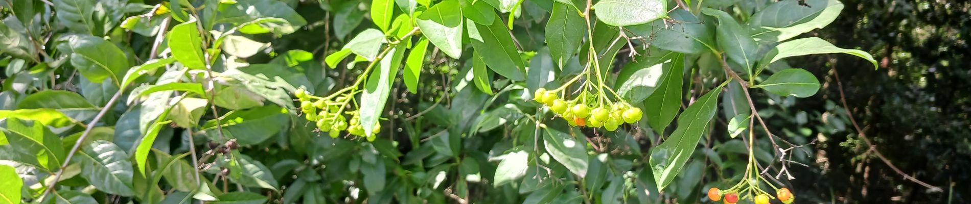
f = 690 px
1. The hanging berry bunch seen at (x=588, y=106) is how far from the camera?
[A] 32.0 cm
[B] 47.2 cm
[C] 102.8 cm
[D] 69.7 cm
[B]
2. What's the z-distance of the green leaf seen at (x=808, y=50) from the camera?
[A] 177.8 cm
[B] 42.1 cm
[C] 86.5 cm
[B]
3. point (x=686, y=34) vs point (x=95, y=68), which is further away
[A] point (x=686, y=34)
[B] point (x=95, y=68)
[B]
